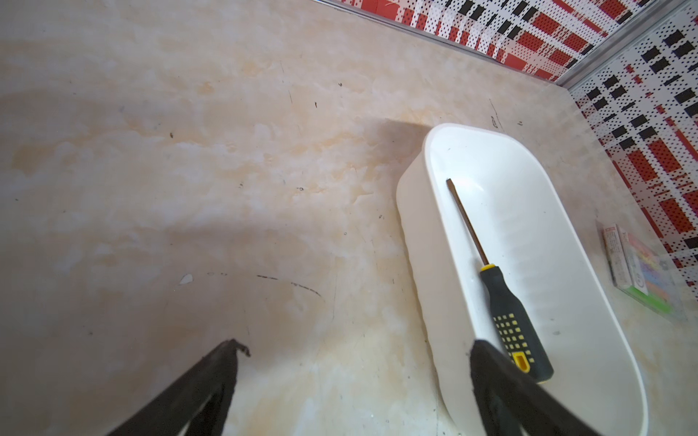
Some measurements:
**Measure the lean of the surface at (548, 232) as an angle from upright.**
About 6 degrees.

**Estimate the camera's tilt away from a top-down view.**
About 32 degrees.

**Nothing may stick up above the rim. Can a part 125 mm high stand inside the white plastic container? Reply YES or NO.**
NO.

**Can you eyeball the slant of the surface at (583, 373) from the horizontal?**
About 87 degrees.

